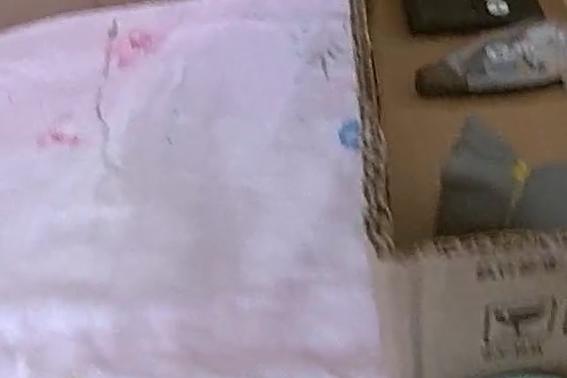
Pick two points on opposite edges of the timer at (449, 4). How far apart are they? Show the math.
Real size ≈ 7.0 cm
Endpoints: (400, 6), (539, 3)
Size in the image = √((539 - 400)² + (6 - 3)²) = 139 px
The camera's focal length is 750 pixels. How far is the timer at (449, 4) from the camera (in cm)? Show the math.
Distance = focal length × real size / size in the image = 750 × 7.0 / 139 = 37.8 cm
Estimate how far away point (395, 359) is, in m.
0.220
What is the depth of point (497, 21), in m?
0.343
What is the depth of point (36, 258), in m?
0.283
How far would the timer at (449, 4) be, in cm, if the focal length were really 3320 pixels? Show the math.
Distance = focal length × real size / size in the image = 3320 × 7.0 / 139 = 167.2 cm
